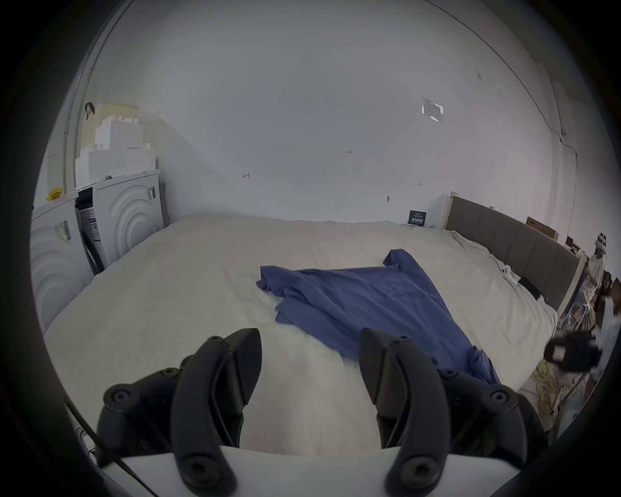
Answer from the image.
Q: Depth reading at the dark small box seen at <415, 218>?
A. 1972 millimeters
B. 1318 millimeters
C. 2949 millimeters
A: B
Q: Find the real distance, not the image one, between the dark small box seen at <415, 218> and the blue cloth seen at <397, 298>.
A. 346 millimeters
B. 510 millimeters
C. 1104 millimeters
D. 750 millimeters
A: C
